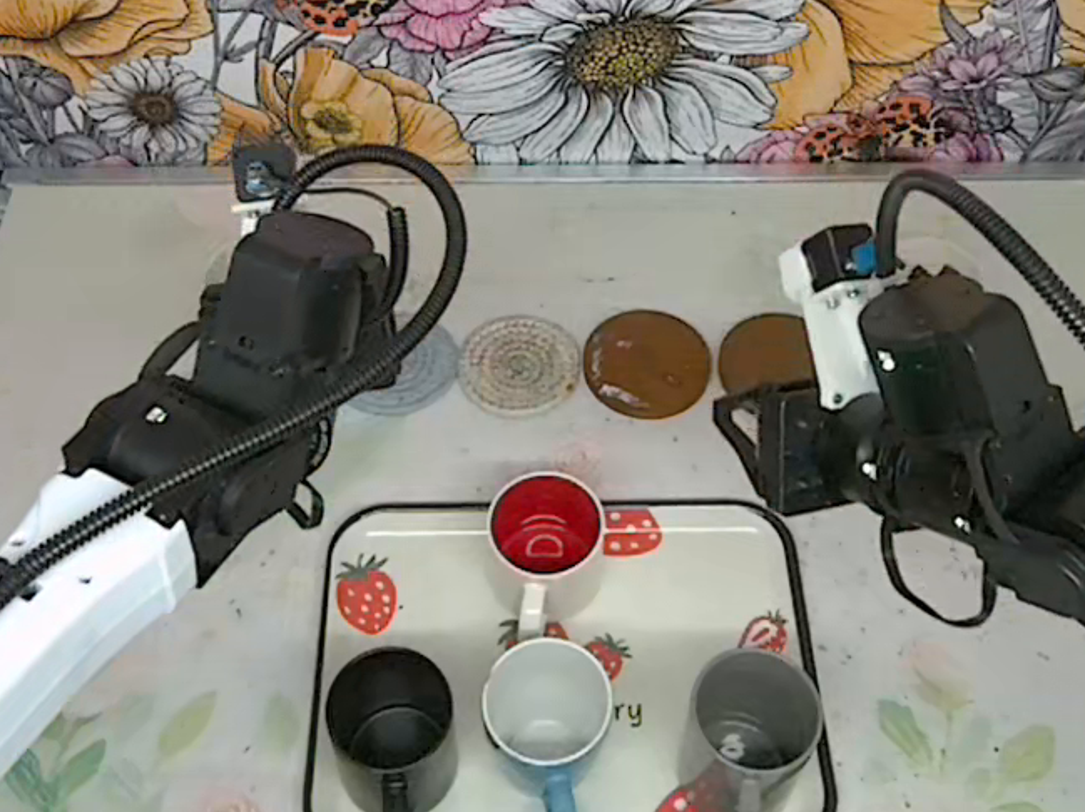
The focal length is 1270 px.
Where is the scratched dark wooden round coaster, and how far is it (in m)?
(644, 361), 1.099 m
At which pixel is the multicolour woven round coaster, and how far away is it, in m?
(515, 366), 1.094 m
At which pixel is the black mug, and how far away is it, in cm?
(395, 712), 87.9 cm
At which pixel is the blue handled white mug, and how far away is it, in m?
(549, 700), 0.860 m
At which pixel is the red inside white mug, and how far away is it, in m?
(545, 525), 0.957 m
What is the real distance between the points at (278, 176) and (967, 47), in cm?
76.2
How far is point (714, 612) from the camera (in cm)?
93.8
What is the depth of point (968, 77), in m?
1.21
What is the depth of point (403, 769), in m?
0.78
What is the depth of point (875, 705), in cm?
90.8
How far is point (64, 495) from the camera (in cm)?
52.3
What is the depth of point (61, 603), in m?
0.49
